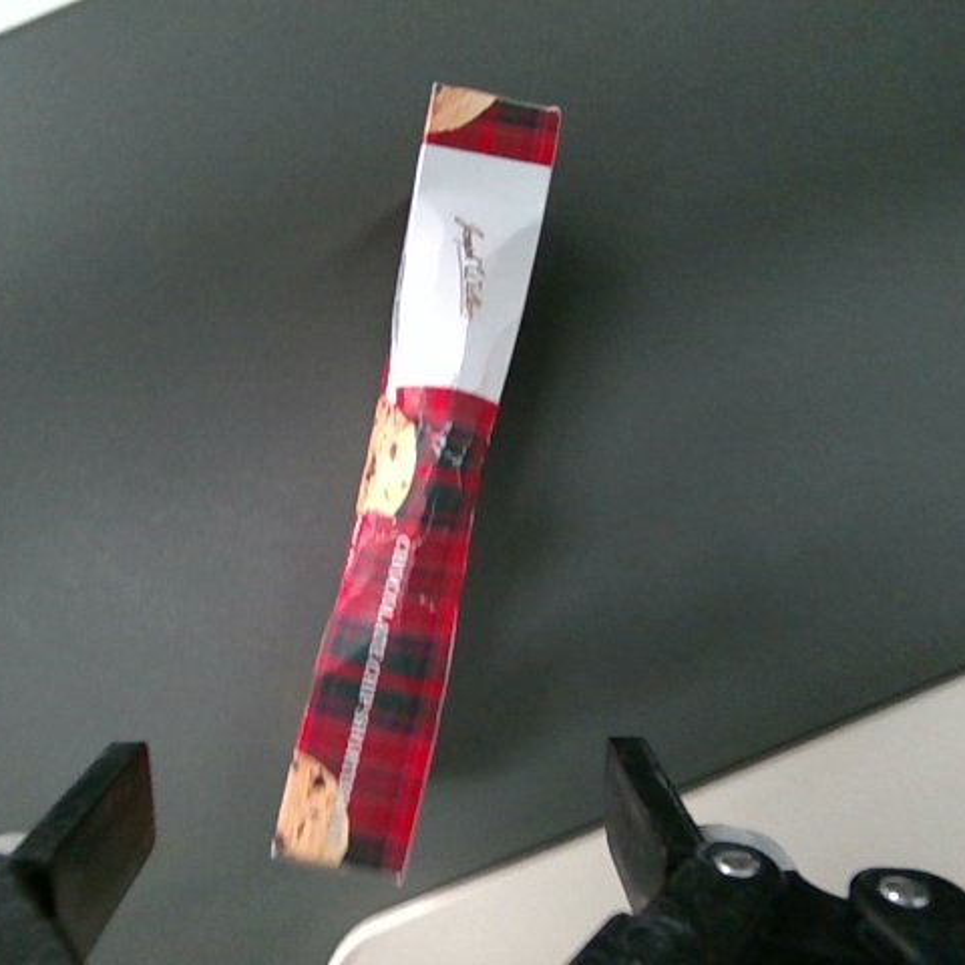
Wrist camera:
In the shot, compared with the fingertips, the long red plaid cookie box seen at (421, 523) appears higher.
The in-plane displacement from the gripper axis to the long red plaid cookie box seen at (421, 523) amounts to 1.0 cm right and 3.3 cm up.
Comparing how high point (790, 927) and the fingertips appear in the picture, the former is lower.
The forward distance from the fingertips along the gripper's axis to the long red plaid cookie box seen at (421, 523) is 6.5 cm.
